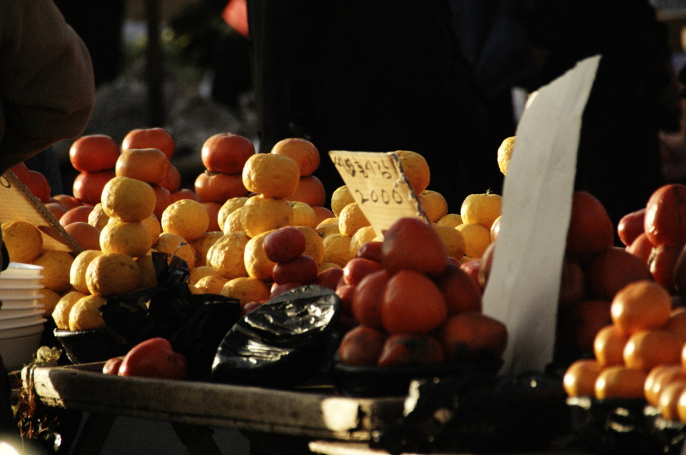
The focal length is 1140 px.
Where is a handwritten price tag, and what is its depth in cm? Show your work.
Location: (378, 187)
Edges: (339, 150), (427, 221)
Span in the image = √((427 − 339)² + (221 − 150)²) = 113 px
Real span ≈ 15.2 cm
Distance from the camera = focal length × real span / span in the image = 1140 × 15.2 / 113 = 153.3 cm
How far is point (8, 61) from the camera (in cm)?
161.4
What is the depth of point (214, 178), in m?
2.16
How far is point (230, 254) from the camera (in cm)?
182.0
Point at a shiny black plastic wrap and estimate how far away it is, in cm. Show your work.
Location: (282, 340)
Edges: (212, 379), (339, 308)
Span in the image = √((339 − 212)² + (379 − 308)²) = 145 px
Real span ≈ 18.5 cm
Distance from the camera = focal length × real span / span in the image = 1140 × 18.5 / 145 = 145.4 cm
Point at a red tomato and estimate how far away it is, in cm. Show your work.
Location: (153, 360)
Edges: (122, 360), (186, 362)
Span in the image = √((186 − 122)² + (362 − 360)²) = 64 px
Real span ≈ 8.3 cm
Distance from the camera = focal length × real span / span in the image = 1140 × 8.3 / 64 = 147.8 cm
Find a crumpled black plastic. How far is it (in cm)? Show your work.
Location: (174, 315)
Edges: (114, 296), (225, 333)
Span in the image = √((225 − 114)² + (333 − 296)²) = 117 px
Real span ≈ 16.8 cm
Distance from the camera = focal length × real span / span in the image = 1140 × 16.8 / 117 = 163.7 cm
